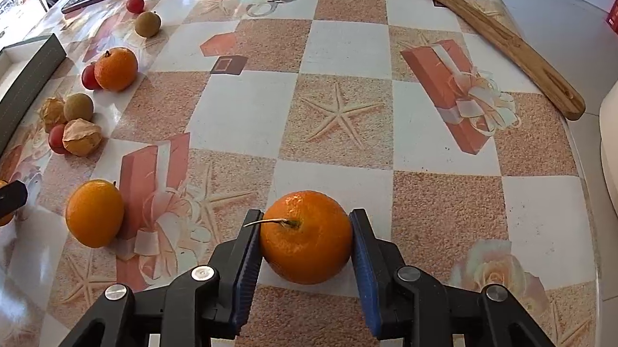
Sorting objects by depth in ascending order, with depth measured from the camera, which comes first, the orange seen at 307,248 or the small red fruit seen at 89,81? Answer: the orange
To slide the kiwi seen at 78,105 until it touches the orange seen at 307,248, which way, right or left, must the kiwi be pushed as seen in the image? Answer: right
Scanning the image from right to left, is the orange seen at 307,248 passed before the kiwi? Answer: yes
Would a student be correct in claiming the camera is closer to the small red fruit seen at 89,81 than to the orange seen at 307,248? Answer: no
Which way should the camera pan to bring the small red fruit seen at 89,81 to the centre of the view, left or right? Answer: left
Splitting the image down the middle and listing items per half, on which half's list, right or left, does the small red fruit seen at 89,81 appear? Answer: left
